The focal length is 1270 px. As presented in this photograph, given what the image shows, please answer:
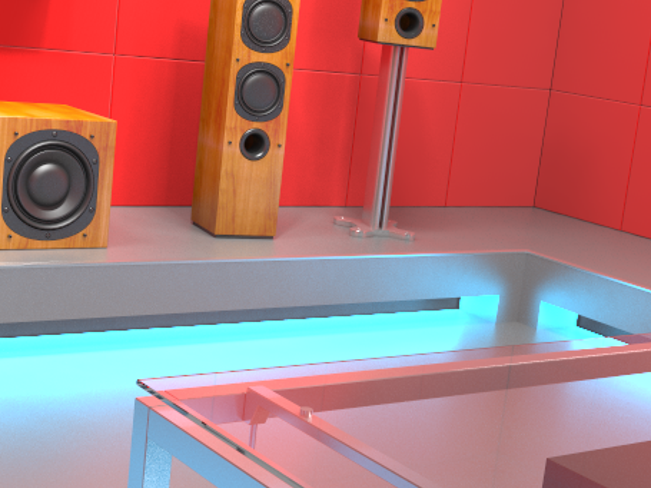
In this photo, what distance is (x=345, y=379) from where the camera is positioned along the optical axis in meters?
1.06

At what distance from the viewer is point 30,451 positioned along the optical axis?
2.70 m

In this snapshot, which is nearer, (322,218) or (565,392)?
(565,392)

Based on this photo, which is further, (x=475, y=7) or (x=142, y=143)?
(x=475, y=7)

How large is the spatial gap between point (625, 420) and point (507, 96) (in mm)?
4245

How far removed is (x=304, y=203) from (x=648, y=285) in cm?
136

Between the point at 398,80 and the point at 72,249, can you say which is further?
the point at 398,80

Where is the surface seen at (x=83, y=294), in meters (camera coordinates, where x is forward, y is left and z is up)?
(3.39, 0.64, -0.13)

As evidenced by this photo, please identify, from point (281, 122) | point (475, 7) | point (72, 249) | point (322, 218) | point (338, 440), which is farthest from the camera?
point (475, 7)

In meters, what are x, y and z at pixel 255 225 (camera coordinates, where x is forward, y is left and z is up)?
(3.97, 0.22, 0.06)

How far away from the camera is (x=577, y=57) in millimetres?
5191

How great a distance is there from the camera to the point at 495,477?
0.87m

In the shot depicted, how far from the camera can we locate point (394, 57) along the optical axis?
4187mm

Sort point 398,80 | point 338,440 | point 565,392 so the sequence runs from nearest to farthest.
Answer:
point 338,440, point 565,392, point 398,80

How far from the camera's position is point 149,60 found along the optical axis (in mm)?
4234

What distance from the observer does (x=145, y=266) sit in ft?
11.4

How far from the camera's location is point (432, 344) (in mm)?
3940

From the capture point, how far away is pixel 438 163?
5048mm

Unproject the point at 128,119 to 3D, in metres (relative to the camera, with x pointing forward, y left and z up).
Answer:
(4.24, 0.65, 0.41)

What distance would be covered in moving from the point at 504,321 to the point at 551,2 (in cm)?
157

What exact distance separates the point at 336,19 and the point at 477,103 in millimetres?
781

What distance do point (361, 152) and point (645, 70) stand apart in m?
1.16

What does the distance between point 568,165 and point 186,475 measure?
9.85 ft
